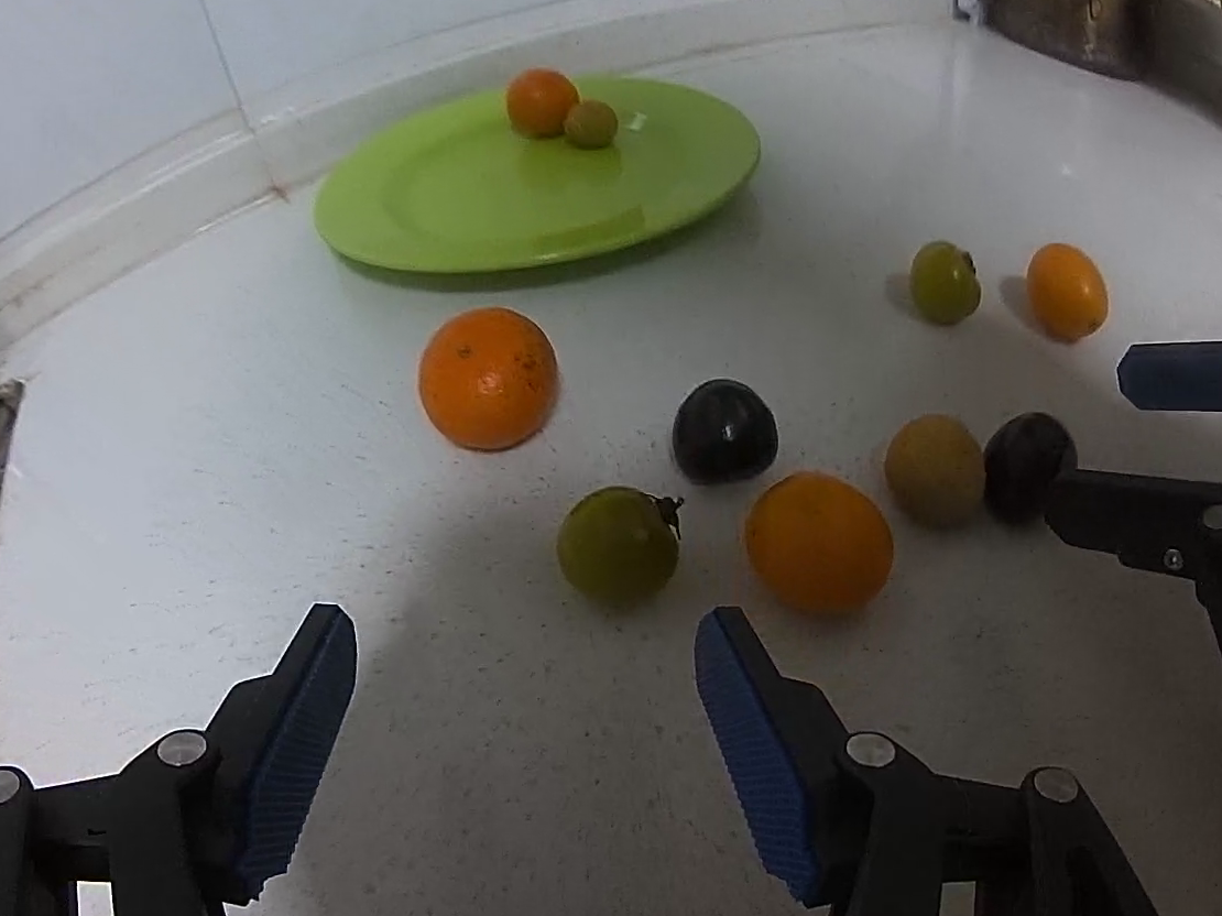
Measuring each object's horizontal distance from the right edge of the image, which is closer, the dark fruit at [724, 429] or the small orange at [486, 380]?

the dark fruit

Leave the rightmost of the two items and take the other. Which one gets taken, the dark fruit at [724, 429] or the small orange at [486, 380]?

the small orange

